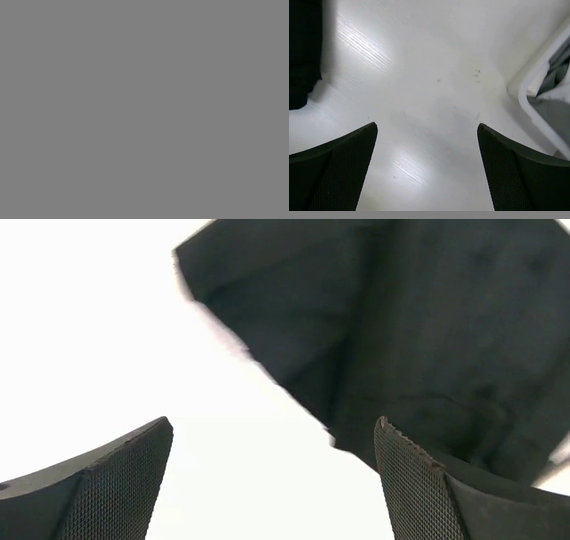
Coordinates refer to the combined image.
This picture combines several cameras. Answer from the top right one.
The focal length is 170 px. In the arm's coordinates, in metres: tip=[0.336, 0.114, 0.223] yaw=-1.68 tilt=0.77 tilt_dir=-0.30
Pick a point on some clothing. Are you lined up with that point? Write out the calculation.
Clothing: at (302, 53)
Spot straight below the gripper: (413, 101)
Gap right in the picture ≈ -0.176 m
Gap up in the picture ≈ 0.084 m
Picture right, in the arm's axes = (cos(yaw), sin(yaw)) = (cos(-1.68), sin(-1.68)) = (-0.109, -0.994)
Picture up, in the arm's axes = (-sin(yaw), cos(yaw)) = (0.994, -0.109)
Move = gap right × picture right + gap up × picture up = -0.176 × (-0.109, -0.994) + 0.084 × (0.994, -0.109) = (0.103, 0.166) m
New position = tip + move = (0.336, 0.114) + (0.103, 0.166) = (0.439, 0.280) m
Distance to move = √(0.103² + 0.166²) = 0.195 m
Lined up (within 0.02 m)? 0.195 ≥ 0.02, so no
